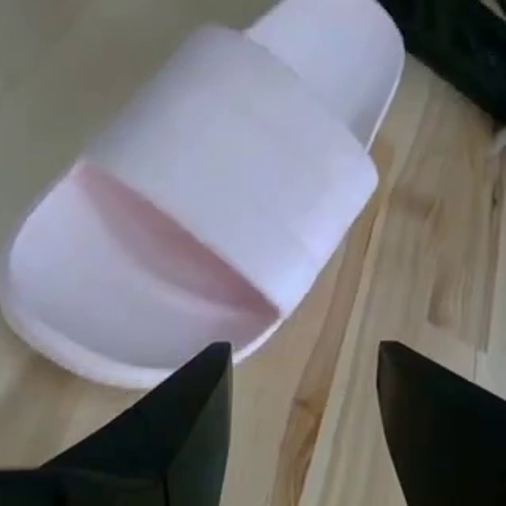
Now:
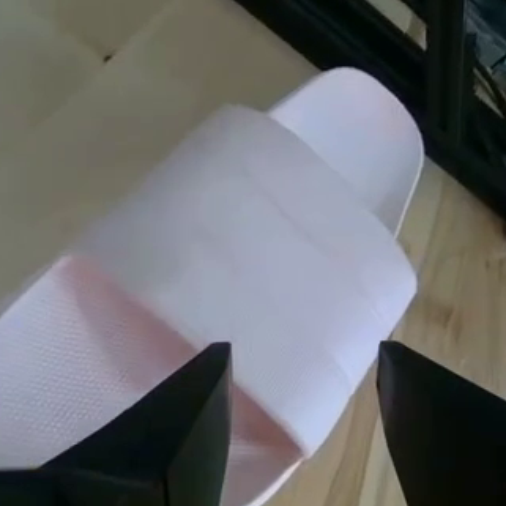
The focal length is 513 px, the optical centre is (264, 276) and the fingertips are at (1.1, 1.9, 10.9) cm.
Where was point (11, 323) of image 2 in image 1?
[42, 216]
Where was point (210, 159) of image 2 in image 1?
[190, 77]
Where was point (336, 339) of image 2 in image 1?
[307, 228]
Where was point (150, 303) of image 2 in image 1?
[151, 198]
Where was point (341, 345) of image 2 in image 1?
[311, 233]
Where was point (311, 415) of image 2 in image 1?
[286, 287]
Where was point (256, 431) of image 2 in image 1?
[240, 297]
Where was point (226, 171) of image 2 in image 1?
[204, 86]
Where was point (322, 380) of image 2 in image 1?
[295, 260]
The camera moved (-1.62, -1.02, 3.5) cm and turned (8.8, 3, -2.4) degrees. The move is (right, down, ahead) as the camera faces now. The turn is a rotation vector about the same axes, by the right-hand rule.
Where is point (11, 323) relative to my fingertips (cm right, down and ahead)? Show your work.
Same point in image 1: (42, 216)
Lens distortion: small
Without the rotation = (42, 216) rotated by (-8.8, -3, 2.4) degrees = (12, 285)
Parallax in y = 285 - 323 = -38 px
Pixels from centre = 285 - 276 = 9 px
Depth = (focal length * move down - pixels from centre * move ahead) / parallax = (513 * (-1.02) - 9 * 3.5) / (-38) = (-523.26 - 31.5) / (-38) = -554.76 / (-38) = 14.6 cm
Right of the camera = (x - centre x) * depth / focal length = (11 - 264) * 14.6 / 513 = -7.2 cm
Down from the camera = (y - centre y) * depth / focal length = (323 - 276) * 14.6 / 513 = 1.3 cm
From the fingertips = (right, down, depth) - fingertips = (-7.2, 1.3, 14.6) - (1.1, 1.9, 10.9) = (-8.3, -0.6, 3.7) cm
Would the fingertips close on that exact spot? no
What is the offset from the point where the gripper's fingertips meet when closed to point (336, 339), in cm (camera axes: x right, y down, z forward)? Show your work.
Same point in image 1: (307, 228)
Lens distortion: small
Without the rotation = (307, 228) rotated by (-8.8, -3, 2.4) degrees = (280, 308)
Parallax in x = 280 - 336 = -56 px
Pixels from centre = 280 - 264 = 16 px
Depth = (focal length * move right - pixels from centre * move ahead) / parallax = (513 * (-1.62) - 16 * 3.5) / (-56) = (-831.06 - 56) / (-56) = -887.06 / (-56) = 15.8 cm
Right of the camera = (x - centre x) * depth / focal length = (336 - 264) * 15.8 / 513 = 2.2 cm
Down from the camera = (y - centre y) * depth / focal length = (339 - 276) * 15.8 / 513 = 1.9 cm
From the fingertips = (right, down, depth) - fingertips = (2.2, 1.9, 15.8) - (1.1, 1.9, 10.9) = (1.1, 0.0, 4.9) cm
Would the fingertips close on that exact spot? no
